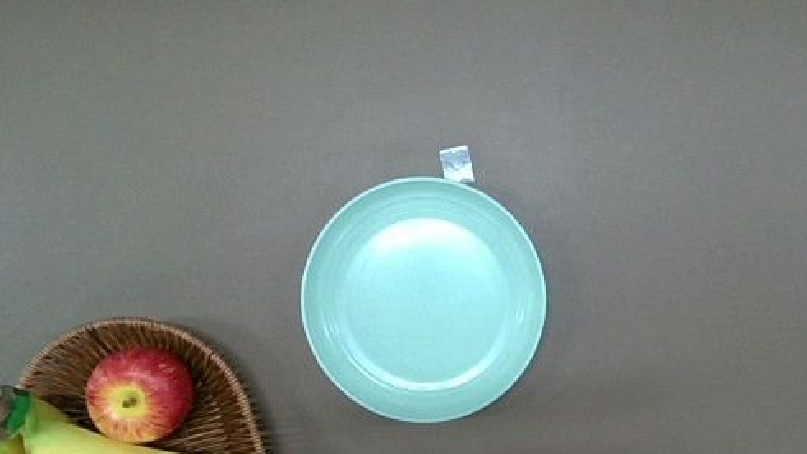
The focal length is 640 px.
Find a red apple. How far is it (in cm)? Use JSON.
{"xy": [140, 389], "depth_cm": 47.9}
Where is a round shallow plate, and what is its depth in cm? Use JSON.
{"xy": [421, 275], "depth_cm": 52.8}
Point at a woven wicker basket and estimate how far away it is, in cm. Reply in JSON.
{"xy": [221, 423], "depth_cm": 53.8}
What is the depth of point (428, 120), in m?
0.52
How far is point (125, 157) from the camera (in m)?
0.53
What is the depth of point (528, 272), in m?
0.52
